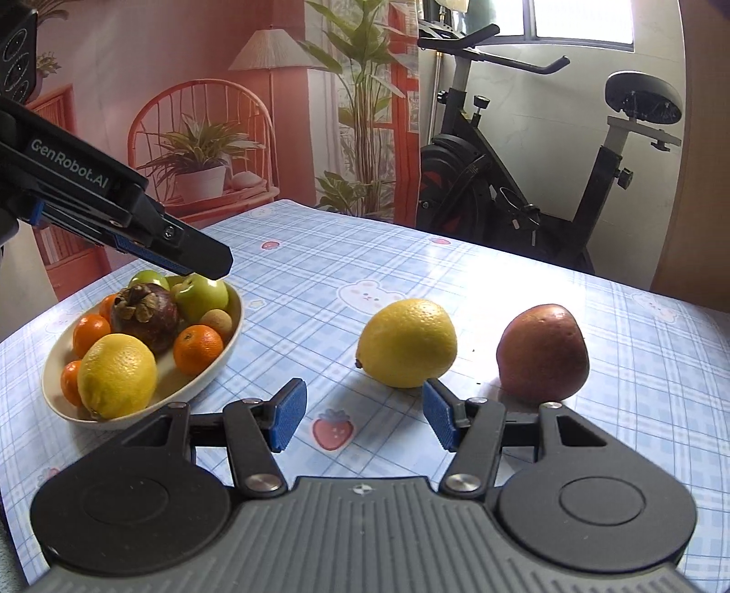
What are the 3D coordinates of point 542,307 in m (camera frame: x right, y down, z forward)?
(0.110, 0.004, 0.188)

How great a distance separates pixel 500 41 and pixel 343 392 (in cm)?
148.8

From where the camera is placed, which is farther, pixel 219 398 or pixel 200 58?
pixel 200 58

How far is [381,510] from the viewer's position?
4.9cm

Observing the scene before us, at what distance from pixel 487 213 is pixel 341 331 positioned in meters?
0.958

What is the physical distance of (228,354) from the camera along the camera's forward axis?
0.704 feet

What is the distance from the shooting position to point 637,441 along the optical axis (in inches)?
5.96

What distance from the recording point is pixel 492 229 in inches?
42.04

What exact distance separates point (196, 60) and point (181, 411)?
2.999ft

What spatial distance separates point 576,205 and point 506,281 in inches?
37.77

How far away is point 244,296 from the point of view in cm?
32.3

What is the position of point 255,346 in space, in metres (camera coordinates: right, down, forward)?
(-0.084, 0.036, 0.257)

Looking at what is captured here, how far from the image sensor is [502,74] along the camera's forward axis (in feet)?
3.386

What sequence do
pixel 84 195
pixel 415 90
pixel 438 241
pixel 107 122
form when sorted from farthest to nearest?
pixel 415 90 → pixel 107 122 → pixel 438 241 → pixel 84 195

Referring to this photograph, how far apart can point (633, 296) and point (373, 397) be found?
1.057 ft

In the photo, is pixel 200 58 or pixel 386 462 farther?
pixel 200 58

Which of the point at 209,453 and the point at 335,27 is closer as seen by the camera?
the point at 209,453

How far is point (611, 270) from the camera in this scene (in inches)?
37.94

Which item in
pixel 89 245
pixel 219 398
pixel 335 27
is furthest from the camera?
pixel 335 27

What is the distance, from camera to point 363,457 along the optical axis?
0.173 meters

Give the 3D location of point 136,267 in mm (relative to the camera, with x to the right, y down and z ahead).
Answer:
(-321, -48, 403)

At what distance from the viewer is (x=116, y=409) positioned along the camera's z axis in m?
0.153

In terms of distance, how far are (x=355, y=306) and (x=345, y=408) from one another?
0.115 m
